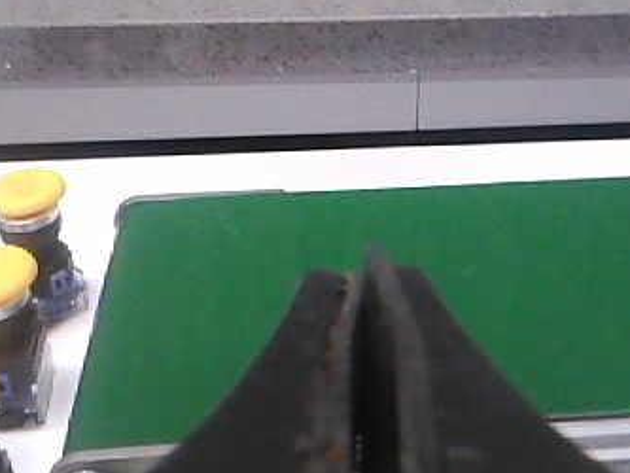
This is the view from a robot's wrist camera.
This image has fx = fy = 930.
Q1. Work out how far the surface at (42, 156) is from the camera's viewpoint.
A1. About 61.8 cm.

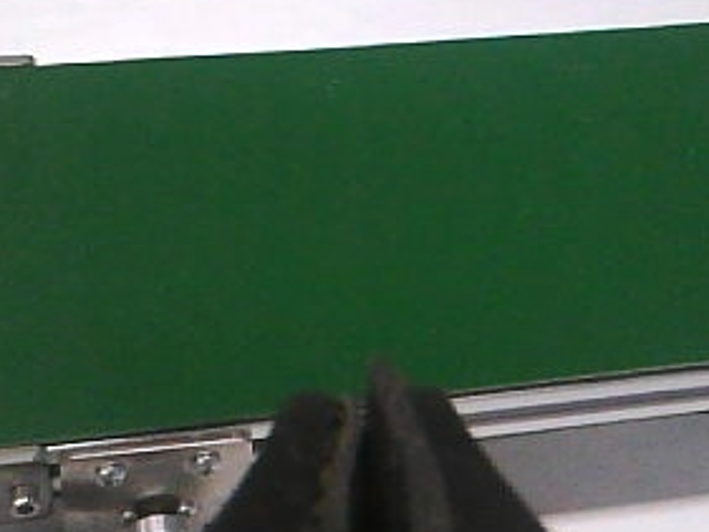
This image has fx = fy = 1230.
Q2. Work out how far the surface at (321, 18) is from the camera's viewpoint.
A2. About 54.7 cm.

